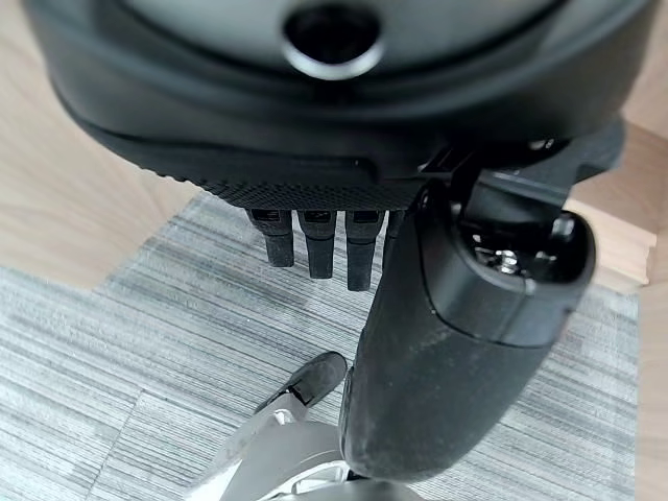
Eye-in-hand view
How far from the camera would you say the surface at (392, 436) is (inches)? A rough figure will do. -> Approximately 3 in.
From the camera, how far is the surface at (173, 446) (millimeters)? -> Approximately 514 mm.
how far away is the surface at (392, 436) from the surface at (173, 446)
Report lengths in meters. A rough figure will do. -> Approximately 0.59 m.
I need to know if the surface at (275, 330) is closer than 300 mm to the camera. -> No.
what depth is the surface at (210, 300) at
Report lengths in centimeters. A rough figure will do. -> Approximately 57 cm.
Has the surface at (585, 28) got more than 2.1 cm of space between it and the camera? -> Yes.
